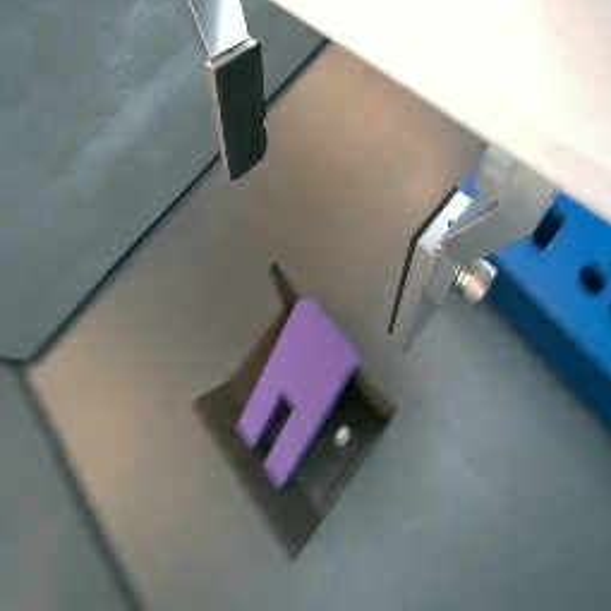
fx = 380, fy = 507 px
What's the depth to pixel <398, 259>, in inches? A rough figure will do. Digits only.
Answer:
14
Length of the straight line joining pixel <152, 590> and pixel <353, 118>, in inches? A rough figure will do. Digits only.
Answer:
15
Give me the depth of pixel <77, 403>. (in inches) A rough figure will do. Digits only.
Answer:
14
